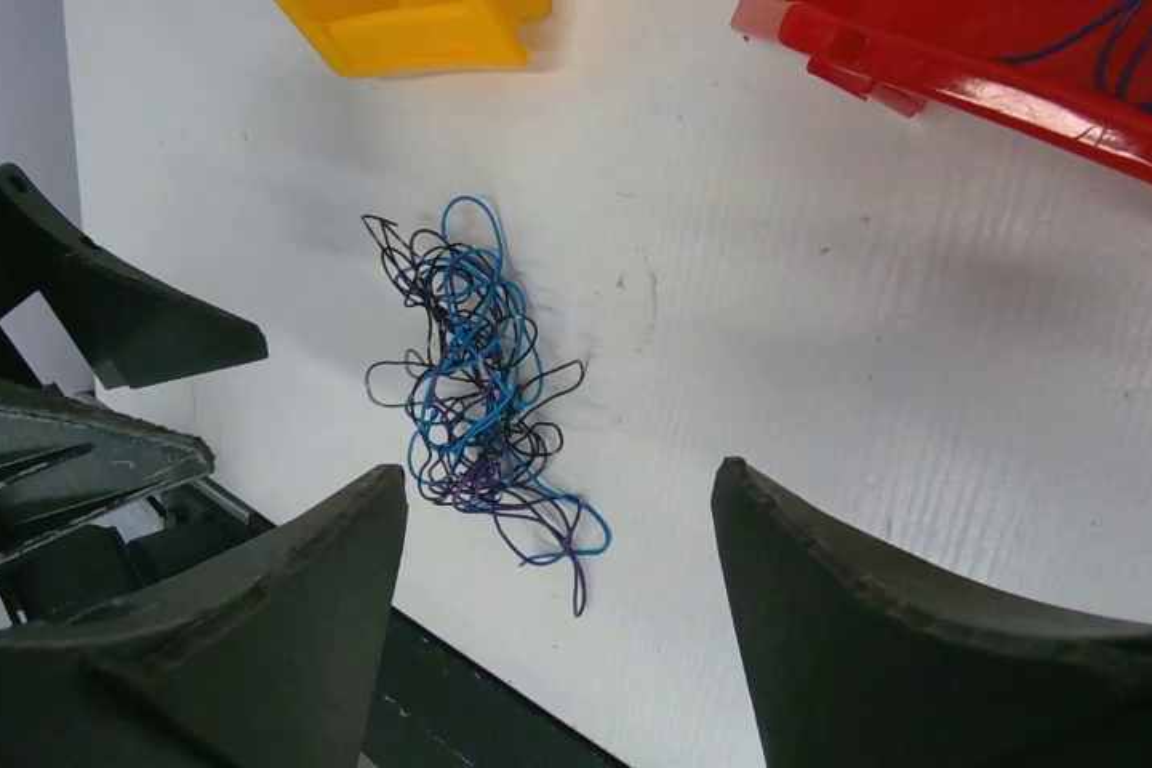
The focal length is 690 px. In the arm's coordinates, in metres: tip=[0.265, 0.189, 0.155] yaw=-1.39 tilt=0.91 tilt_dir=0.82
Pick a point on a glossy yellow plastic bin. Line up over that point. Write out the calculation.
Glossy yellow plastic bin: pixel (378, 39)
Going straight down, the gripper lands at: (797, 378)
Offset right in the picture: about -0.181 m
Offset up in the picture: about 0.143 m
Picture right, in the arm's axes = (cos(yaw), sin(yaw)) = (cos(-1.39), sin(-1.39)) = (0.180, -0.984)
Picture up, in the arm's axes = (-sin(yaw), cos(yaw)) = (0.984, 0.180)
Move = offset right * picture right + offset up * picture up = -0.181 * (0.180, -0.984) + 0.143 * (0.984, 0.180) = (0.108, 0.204) m
Target = tip + move = (0.265, 0.189) + (0.108, 0.204) = (0.373, 0.393) m
Length of the move = sqrt(0.108^2 + 0.204^2) = 0.231 m
Lined up before moving (within 0.02 m)? 0.231 >= 0.02, so no
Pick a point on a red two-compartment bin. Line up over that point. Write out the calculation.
Red two-compartment bin: pixel (1109, 76)
Going straight down, the gripper lands at: (797, 378)
Offset right in the picture: about 0.084 m
Offset up in the picture: about 0.096 m
Picture right, in the arm's axes = (cos(yaw), sin(yaw)) = (cos(-1.39), sin(-1.39)) = (0.180, -0.984)
Picture up, in the arm's axes = (-sin(yaw), cos(yaw)) = (0.984, 0.180)
Move = offset right * picture right + offset up * picture up = 0.084 * (0.180, -0.984) + 0.096 * (0.984, 0.180) = (0.110, -0.065) m
Target = tip + move = (0.265, 0.189) + (0.110, -0.065) = (0.375, 0.124) m
Length of the move = sqrt(0.110^2 + (-0.065)^2) = 0.128 m
Lined up before moving (within 0.02 m)? 0.128 >= 0.02, so no
